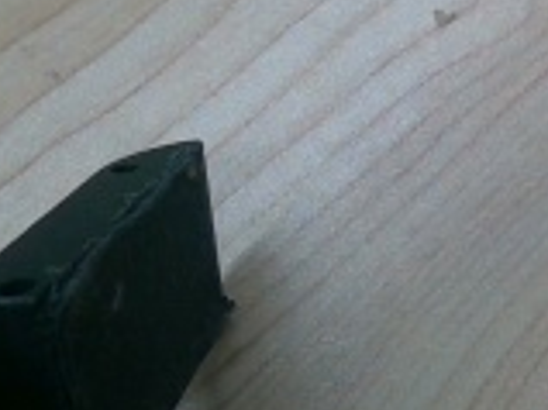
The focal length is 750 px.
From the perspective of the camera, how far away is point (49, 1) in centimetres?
17.2

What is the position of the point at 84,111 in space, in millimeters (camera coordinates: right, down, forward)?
(-36, -19, 162)

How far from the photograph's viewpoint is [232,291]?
143 millimetres

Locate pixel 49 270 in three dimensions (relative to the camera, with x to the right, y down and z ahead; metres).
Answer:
(-0.021, 0.006, 0.078)

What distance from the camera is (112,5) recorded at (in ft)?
0.553

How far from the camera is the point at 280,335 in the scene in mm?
138

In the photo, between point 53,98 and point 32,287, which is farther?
point 53,98

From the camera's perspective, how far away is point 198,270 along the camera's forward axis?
0.104 m

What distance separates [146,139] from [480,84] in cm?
6.7

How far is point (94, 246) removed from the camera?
0.082m

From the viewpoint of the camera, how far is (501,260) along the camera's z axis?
0.129 metres

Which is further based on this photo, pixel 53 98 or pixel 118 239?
pixel 53 98

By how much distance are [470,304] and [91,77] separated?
0.090m

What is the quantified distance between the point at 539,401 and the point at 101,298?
0.079 meters

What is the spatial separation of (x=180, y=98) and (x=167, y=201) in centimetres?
6.6

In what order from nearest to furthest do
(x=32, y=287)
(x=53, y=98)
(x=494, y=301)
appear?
(x=32, y=287) → (x=494, y=301) → (x=53, y=98)

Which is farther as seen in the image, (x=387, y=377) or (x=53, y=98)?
(x=53, y=98)

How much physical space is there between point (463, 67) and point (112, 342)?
90 mm

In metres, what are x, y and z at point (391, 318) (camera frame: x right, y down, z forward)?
(0.021, 0.020, 0.132)

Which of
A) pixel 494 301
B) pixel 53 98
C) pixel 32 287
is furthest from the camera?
pixel 53 98

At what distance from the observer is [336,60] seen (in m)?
0.151

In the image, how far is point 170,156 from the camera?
0.337 feet

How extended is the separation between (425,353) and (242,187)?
0.048 metres
